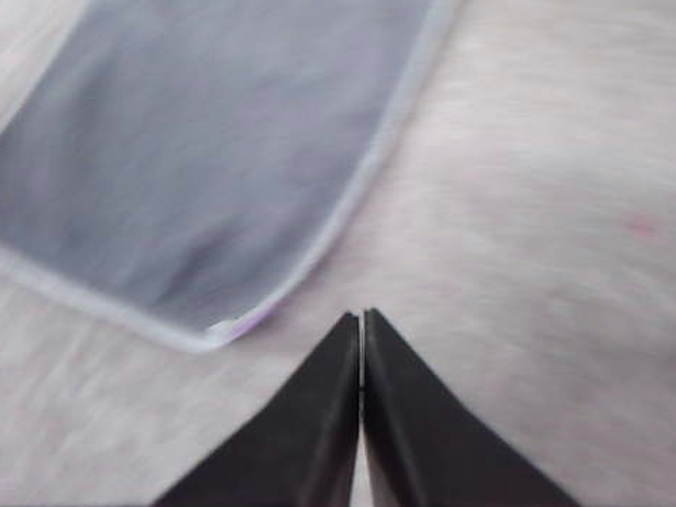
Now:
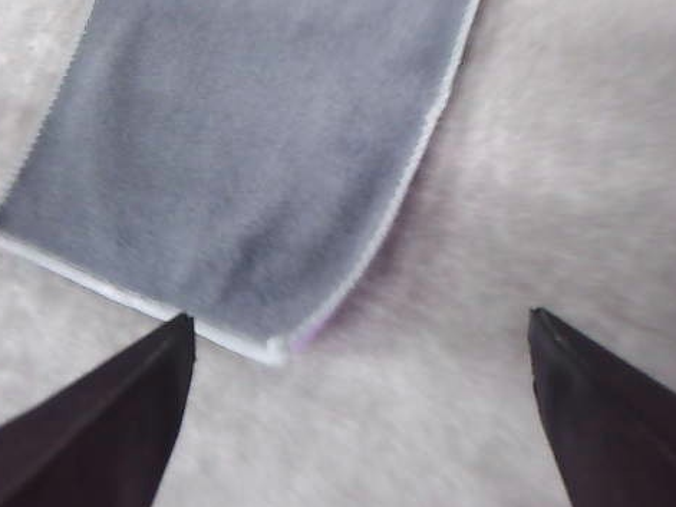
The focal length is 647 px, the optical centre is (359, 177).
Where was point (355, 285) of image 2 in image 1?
[287, 294]
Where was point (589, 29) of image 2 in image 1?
[495, 111]
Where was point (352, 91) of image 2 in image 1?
[301, 136]
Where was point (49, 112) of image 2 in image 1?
[9, 122]
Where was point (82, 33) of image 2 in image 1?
[53, 58]
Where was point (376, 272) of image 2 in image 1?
[305, 287]
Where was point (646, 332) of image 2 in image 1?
[518, 344]
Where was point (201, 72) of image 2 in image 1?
[166, 105]
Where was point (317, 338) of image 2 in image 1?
[248, 337]
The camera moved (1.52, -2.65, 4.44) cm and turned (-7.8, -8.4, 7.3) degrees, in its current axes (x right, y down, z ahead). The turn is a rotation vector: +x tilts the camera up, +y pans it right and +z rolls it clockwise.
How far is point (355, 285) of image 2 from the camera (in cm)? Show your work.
Same point in image 1: (287, 294)
Lens distortion: small
Corrected for the turn = (287, 294) rotated by (7.8, 8.4, -7.3) degrees = (392, 206)
Shift in y = 206 - 285 = -79 px
Pixels from centre = 206 - 177 = 29 px
Depth = (focal length * move down - pixels from centre * move ahead) / shift = (647 * (-2.65) - 29 * 4.44) / (-79) = (-1714.55 - 128.76) / (-79) = -1843.31 / (-79) = 23.3 cm
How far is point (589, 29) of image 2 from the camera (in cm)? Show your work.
Same point in image 1: (495, 111)
Lens distortion: small
Corrected for the turn = (495, 111) rotated by (7.8, 8.4, -7.3) degrees = (587, -9)
Shift in y = -9 - 29 = -38 px
Pixels from centre = -9 - 177 = -186 px
Depth = (focal length * move down - pixels from centre * move ahead) / shift = (647 * (-2.65) - (-186) * 4.44) / (-38) = (-1714.55 - (-825.84)) / (-38) = -888.71 / (-38) = 23.4 cm
